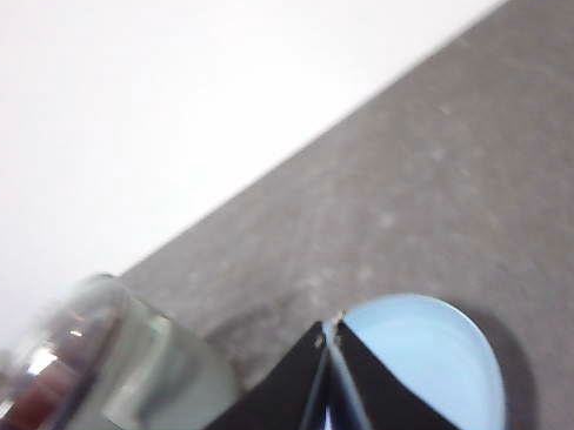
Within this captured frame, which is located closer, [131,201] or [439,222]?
[439,222]

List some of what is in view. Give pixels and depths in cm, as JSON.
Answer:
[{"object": "plate", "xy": [449, 358], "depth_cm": 32.0}]

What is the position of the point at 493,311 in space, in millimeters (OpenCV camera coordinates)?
(131, 62, 327)

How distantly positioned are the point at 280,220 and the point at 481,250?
35.2cm

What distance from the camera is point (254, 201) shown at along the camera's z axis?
2.712ft

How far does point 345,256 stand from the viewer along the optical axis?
510 millimetres

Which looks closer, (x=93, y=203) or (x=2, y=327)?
(x=93, y=203)

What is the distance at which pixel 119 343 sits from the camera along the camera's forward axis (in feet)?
1.164

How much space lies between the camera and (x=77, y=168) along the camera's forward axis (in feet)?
3.162

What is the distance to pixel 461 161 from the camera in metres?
0.480

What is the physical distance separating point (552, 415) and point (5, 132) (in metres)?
0.940

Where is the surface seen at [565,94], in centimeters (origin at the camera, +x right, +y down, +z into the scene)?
(23.6, -10.3, 44.0)

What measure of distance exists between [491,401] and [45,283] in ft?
3.490

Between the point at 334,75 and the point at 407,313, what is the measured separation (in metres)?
0.511

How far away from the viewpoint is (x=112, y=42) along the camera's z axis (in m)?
0.818

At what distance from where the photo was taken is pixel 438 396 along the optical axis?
0.309 metres

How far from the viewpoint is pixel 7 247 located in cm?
109.5

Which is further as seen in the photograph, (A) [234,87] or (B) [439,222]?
(A) [234,87]
